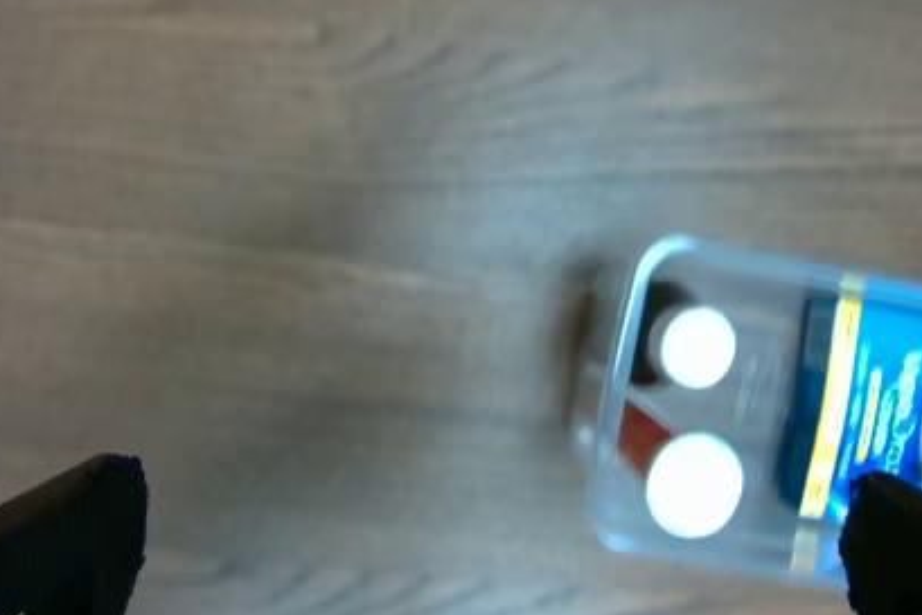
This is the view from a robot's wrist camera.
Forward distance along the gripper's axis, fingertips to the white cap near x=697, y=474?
5 inches.
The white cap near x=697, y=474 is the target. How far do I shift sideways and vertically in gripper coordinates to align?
3 inches to the right; 5 inches down.
